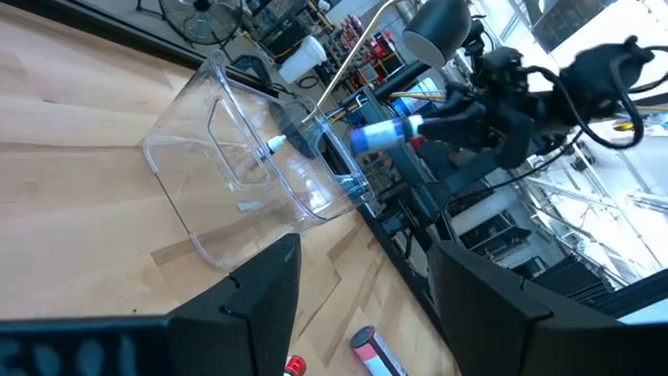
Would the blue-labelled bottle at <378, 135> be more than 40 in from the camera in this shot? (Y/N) N
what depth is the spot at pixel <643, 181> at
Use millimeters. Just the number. 2981
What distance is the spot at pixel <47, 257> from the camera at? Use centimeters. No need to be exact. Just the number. 16
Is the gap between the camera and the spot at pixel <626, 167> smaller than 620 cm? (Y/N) Y
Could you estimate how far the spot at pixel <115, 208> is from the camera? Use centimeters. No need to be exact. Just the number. 20
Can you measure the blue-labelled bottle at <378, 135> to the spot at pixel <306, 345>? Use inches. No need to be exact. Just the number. 10
